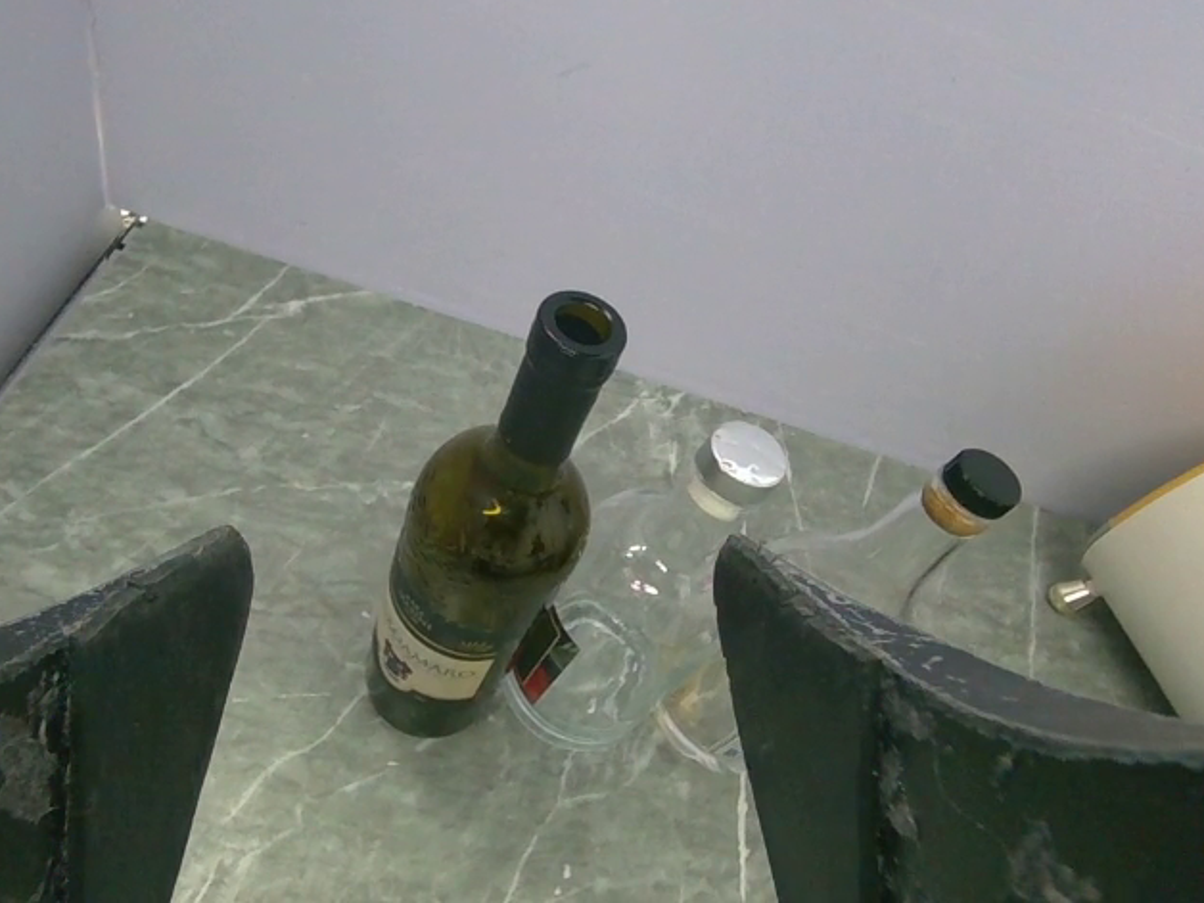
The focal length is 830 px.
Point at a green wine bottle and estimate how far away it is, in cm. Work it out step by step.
Pixel: (495, 524)
Opposite edges: (415, 488), (584, 539)
Size in the image = √((584 - 415)² + (539 - 488)²) = 177 px
True size ≈ 7.1 cm
Depth = focal length · true size / size in the image = 830 · 7.1 / 177 = 33.3 cm
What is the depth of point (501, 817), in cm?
44.3
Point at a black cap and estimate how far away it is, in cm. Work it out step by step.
Pixel: (980, 482)
Opposite edges: (956, 457), (1009, 510)
Size in the image = √((1009 - 956)² + (510 - 457)²) = 75 px
True size ≈ 2.7 cm
Depth = focal length · true size / size in the image = 830 · 2.7 / 75 = 29.9 cm
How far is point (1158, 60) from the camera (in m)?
0.45
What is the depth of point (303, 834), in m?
0.41
